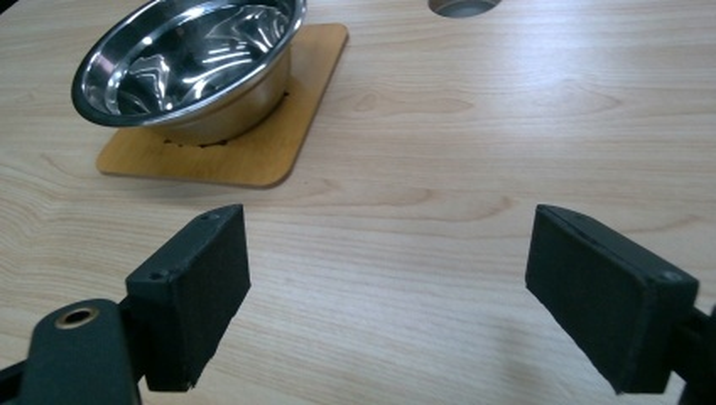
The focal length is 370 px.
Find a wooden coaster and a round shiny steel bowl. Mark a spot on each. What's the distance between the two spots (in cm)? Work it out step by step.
Wooden coaster: at (252, 162), depth ≈ 20.1 cm
Round shiny steel bowl: at (183, 73), depth ≈ 24.3 cm
Gap across the image ≈ 8.7 cm
Depth gap = 24.3 - 20.1 = 4.2 cm
Total distance = sqrt(gap across the image^2 + depth gap^2) = sqrt(8.7^2 + 4.2^2) = 9.7 cm
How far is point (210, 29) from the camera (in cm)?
24.5
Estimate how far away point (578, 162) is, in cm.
16.0
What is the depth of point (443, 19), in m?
0.240
